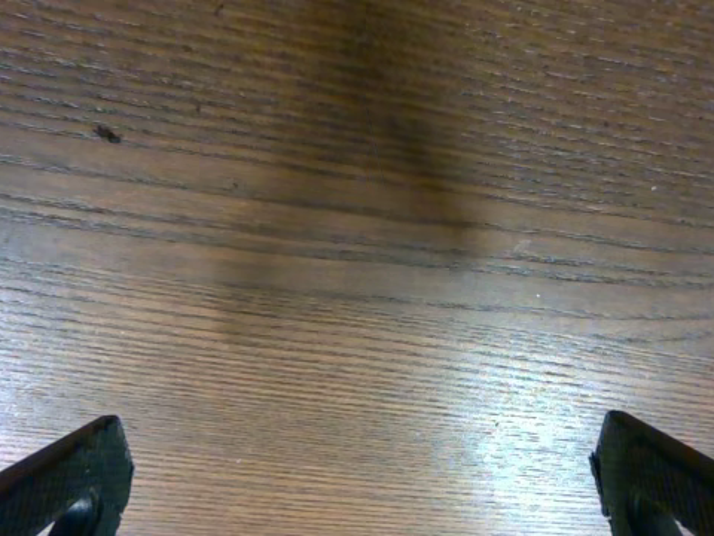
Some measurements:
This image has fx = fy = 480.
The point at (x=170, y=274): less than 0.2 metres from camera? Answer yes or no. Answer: yes
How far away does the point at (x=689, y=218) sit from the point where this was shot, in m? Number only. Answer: 0.118
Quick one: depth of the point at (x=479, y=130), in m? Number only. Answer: 0.106
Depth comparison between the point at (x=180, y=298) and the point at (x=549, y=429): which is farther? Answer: point at (x=549, y=429)
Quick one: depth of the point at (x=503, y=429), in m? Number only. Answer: 0.137
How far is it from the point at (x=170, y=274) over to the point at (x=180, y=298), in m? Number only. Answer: 0.006
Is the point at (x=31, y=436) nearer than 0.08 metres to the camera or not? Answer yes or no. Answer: no
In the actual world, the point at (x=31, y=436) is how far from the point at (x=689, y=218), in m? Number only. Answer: 0.176
